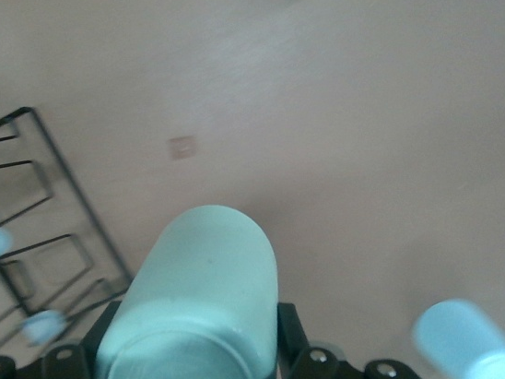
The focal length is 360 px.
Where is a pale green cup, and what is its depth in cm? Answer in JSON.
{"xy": [199, 280], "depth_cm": 12.1}
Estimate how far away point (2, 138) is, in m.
0.385
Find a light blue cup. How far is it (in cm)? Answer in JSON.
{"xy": [470, 348], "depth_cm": 33.0}
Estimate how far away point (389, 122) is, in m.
0.371
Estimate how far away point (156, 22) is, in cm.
36.4
